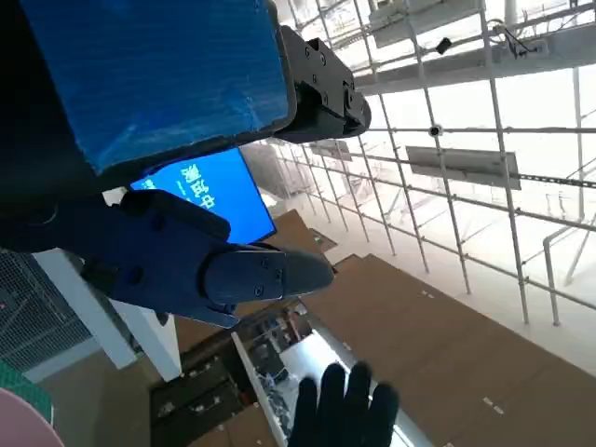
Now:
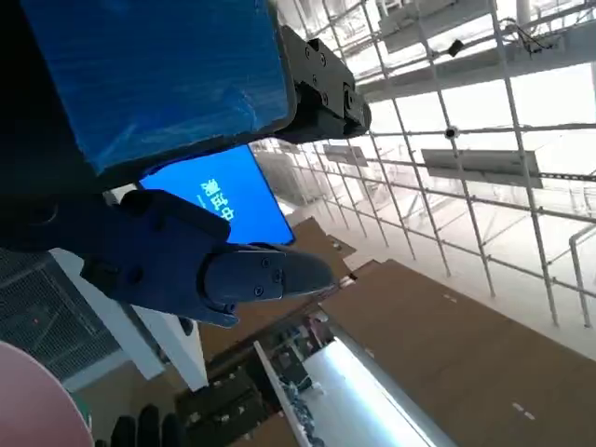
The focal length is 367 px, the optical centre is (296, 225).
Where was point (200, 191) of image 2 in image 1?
[180, 177]
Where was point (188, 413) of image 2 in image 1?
[162, 403]
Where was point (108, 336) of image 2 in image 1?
[79, 324]
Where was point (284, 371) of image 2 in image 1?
[261, 362]
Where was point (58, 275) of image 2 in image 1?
[26, 259]
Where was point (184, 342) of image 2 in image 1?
[160, 333]
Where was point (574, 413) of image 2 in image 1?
[540, 407]
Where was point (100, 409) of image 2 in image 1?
[69, 398]
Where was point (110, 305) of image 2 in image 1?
[81, 292]
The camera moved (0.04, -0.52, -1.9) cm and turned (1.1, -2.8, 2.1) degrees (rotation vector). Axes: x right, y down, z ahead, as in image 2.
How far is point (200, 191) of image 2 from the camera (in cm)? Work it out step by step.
Match in image 1: (180, 177)
Lens distortion: small
Corrected for the turn = (180, 177) rotated by (-1.1, 2.8, -2.1) degrees = (198, 189)
Shift in x = 198 − 200 = -2 px, too small to triangulate
Depth ≈ 122.0 cm
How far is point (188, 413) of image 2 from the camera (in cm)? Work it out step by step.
Match in image 1: (162, 403)
Lens distortion: small
Corrected for the turn = (162, 403) rotated by (-1.1, 2.8, -2.1) degrees = (187, 413)
Shift in x = 187 − 188 = -1 px, too small to triangulate
Depth ≈ 275.5 cm
